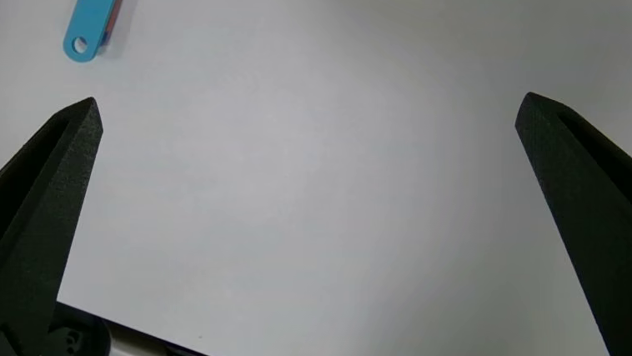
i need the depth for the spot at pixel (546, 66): Somewhere near 0.294 m.
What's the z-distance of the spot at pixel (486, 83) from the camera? The depth is 0.298 m.
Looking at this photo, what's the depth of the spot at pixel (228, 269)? The camera is 0.340 m from the spot at pixel (228, 269).
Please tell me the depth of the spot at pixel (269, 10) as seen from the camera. Depth: 0.295 m.
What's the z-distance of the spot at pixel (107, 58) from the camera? Maybe 0.310 m.
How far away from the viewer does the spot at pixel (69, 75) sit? Somewhere near 0.315 m.
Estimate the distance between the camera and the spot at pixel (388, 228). 0.324 m or so.
